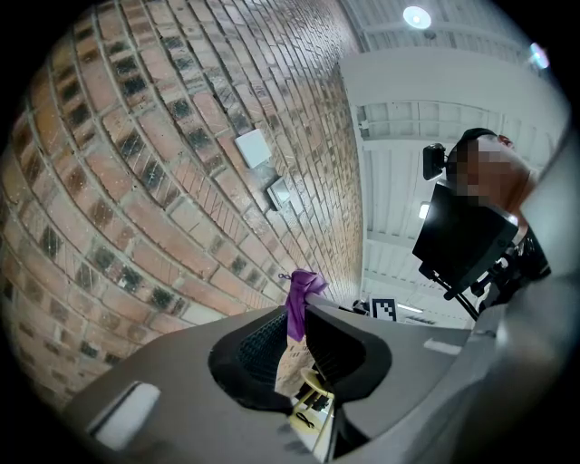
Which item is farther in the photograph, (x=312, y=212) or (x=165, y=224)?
(x=312, y=212)

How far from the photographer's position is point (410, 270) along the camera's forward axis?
208.8 centimetres

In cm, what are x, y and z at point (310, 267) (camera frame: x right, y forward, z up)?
(10.2, 71.8, -19.6)

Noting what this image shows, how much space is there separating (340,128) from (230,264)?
0.970 m

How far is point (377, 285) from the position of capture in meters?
2.983

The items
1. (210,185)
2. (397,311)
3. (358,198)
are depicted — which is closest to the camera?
(397,311)

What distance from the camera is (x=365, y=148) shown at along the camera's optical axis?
1.177 metres

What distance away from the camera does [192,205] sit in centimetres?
25.8

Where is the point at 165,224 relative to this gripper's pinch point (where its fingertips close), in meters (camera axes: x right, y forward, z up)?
(-0.264, 0.110, 0.068)

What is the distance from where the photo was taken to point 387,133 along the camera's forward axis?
1.073m

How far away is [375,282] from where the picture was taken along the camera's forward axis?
9.572 feet

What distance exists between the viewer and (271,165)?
404 millimetres

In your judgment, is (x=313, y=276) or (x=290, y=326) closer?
(x=290, y=326)

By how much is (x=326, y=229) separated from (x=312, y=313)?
72.9cm

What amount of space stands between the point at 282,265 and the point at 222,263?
246 mm

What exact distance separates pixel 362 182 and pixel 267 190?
126.3 cm

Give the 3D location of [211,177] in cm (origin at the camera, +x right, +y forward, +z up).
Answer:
(-18.4, 27.8, 12.6)

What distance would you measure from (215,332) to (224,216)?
0.304 metres

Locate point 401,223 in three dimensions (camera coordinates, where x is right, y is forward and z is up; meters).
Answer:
(1.591, 1.659, 0.117)

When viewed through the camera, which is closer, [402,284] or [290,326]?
[290,326]

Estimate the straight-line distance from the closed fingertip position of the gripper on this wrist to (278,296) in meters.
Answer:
0.492

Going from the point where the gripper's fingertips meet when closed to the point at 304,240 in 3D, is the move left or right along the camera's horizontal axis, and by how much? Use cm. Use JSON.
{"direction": "right", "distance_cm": 5.4}

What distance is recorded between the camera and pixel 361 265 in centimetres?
212.6

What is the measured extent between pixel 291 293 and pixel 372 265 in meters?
2.982

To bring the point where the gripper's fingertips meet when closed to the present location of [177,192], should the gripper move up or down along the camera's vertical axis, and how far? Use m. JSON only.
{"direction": "up", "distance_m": 0.134}

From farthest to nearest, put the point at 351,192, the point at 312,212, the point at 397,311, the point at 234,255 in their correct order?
the point at 351,192, the point at 312,212, the point at 234,255, the point at 397,311

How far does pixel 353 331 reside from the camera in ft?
0.199
